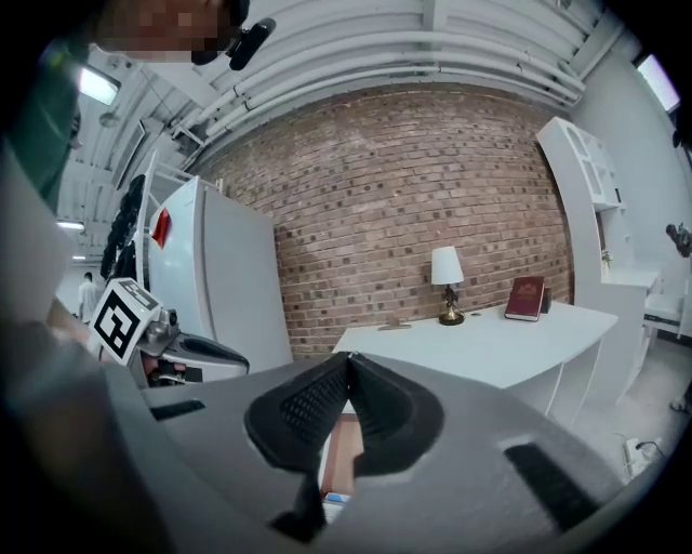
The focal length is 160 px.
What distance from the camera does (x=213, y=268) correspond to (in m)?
0.51

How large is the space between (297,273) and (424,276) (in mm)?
763

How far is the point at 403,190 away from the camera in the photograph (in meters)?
0.88

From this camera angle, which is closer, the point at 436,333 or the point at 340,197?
the point at 436,333

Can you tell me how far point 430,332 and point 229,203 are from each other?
109.4 cm

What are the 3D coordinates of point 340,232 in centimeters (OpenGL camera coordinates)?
(-5.3, 24.2, -95.6)

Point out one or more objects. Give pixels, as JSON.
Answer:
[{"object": "drawer", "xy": [337, 454]}]

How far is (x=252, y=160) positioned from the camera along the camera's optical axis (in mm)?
1089

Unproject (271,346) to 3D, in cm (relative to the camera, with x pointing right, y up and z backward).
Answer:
(-41.3, -39.8, -78.3)

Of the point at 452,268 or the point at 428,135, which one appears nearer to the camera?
the point at 452,268

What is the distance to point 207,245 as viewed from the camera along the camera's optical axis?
48.8 cm

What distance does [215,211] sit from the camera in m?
0.53

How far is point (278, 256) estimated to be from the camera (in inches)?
40.96

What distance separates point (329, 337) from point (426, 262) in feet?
2.41

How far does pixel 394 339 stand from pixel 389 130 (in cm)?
127.5

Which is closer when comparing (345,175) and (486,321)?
(486,321)

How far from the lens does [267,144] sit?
41.75 inches

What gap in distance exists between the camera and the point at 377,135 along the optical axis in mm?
891
